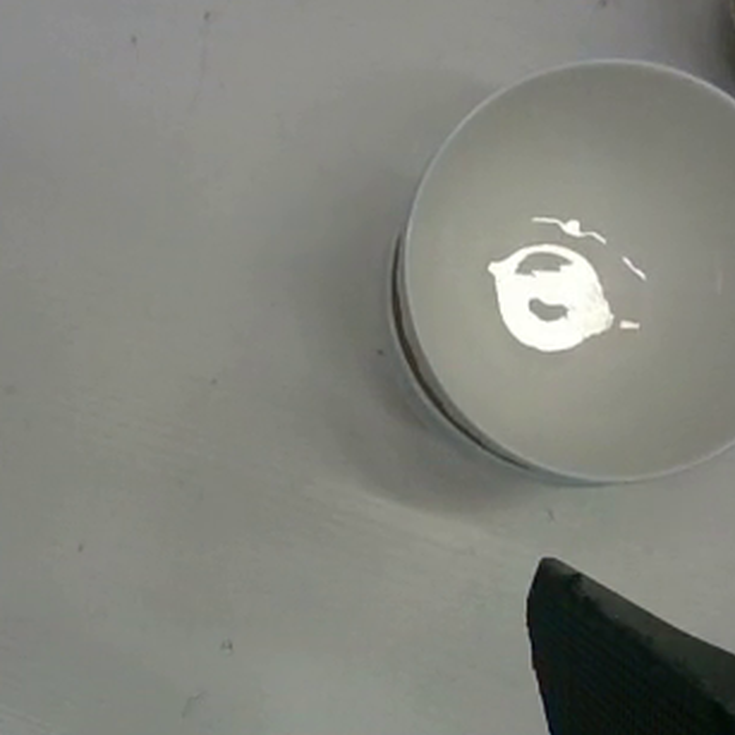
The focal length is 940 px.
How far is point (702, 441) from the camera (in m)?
0.263
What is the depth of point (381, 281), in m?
0.342
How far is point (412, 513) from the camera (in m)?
0.334
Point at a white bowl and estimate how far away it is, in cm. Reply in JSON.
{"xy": [609, 271], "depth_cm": 30.5}
